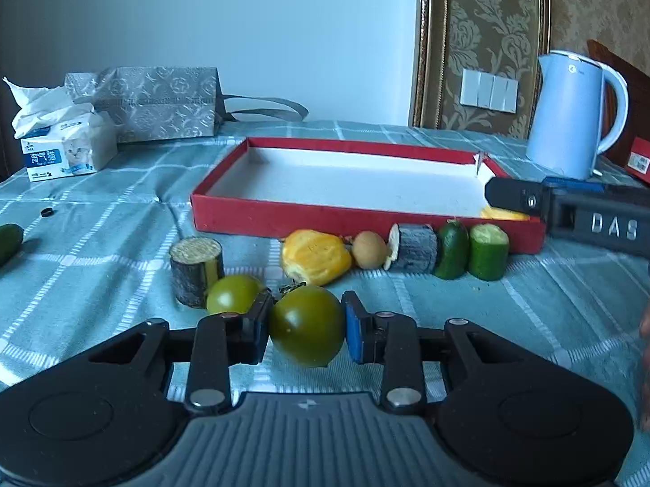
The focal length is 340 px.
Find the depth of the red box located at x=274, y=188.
The depth is 13.9 in.
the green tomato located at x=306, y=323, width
I'd estimate 1.2 in.
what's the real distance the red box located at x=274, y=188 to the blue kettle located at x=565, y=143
They're about 20.8 in apart.
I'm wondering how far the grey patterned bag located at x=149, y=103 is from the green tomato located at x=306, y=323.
Close to 19.7 in.
